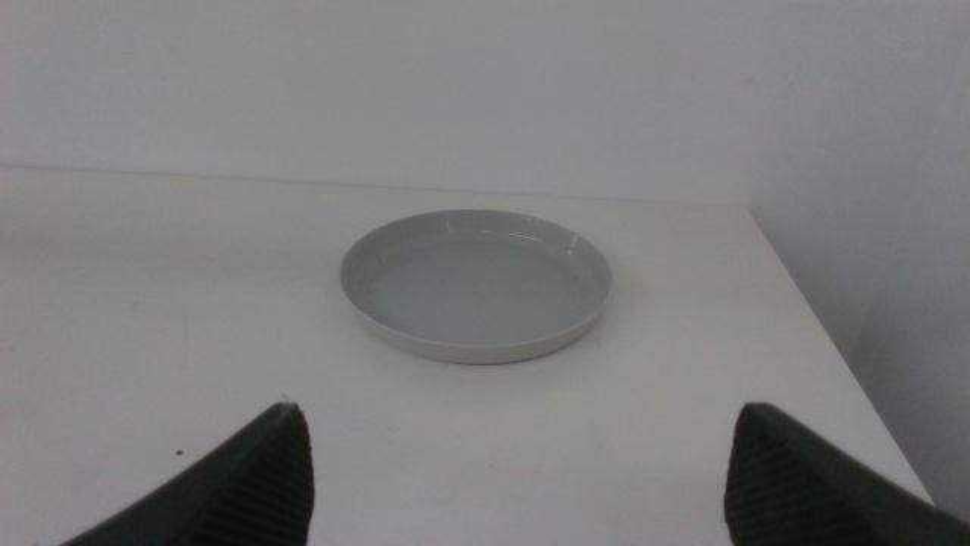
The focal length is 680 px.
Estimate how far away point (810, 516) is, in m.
0.093
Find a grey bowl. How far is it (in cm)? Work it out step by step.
Location: (476, 282)
Edge pixels: (343, 287), (611, 287)
Size in the image = 611 - 343 = 268 px
True size ~ 17.8 cm
Distance from the camera = focal length * true size / size in the image = 680 * 17.8 / 268 = 45.2 cm
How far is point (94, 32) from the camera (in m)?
0.579
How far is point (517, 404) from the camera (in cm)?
37.6
